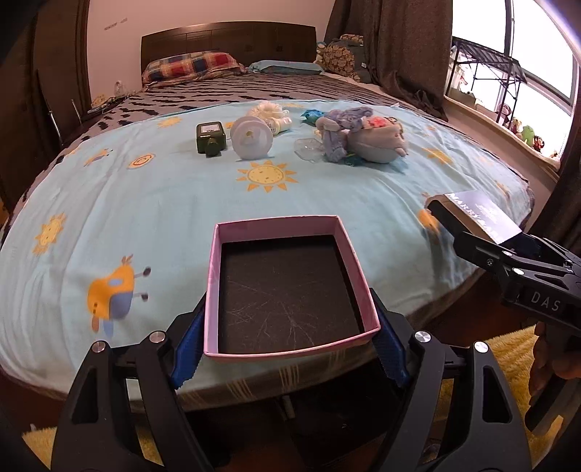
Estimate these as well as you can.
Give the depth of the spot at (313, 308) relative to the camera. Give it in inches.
4.1 inches
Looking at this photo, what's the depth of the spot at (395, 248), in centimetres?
16.8 centimetres
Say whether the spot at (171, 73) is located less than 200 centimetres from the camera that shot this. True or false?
true
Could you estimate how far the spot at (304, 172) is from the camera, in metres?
0.237 metres
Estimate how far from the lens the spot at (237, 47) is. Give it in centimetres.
128.4 centimetres
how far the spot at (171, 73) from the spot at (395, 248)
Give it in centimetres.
155.6 centimetres
